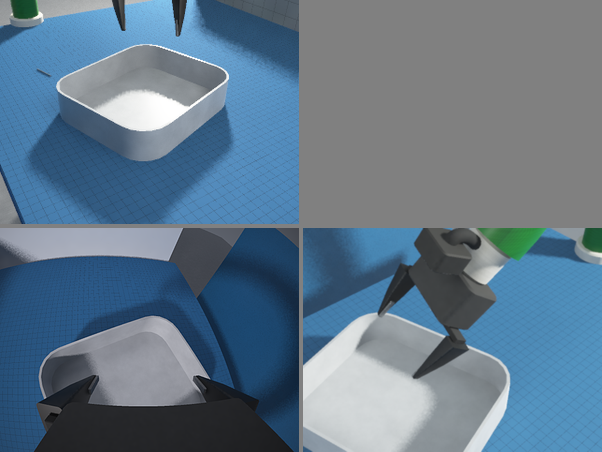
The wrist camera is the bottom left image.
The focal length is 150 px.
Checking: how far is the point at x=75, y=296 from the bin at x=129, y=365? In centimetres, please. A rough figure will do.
Approximately 22 centimetres
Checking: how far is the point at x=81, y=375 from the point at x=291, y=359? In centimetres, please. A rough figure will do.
Approximately 61 centimetres
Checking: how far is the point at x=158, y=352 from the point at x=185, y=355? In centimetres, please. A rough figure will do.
Approximately 6 centimetres
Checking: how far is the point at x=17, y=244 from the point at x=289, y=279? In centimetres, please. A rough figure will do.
Approximately 94 centimetres
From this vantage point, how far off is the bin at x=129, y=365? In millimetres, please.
Approximately 278 millimetres
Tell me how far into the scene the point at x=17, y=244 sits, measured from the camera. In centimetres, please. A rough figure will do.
Approximately 30 centimetres
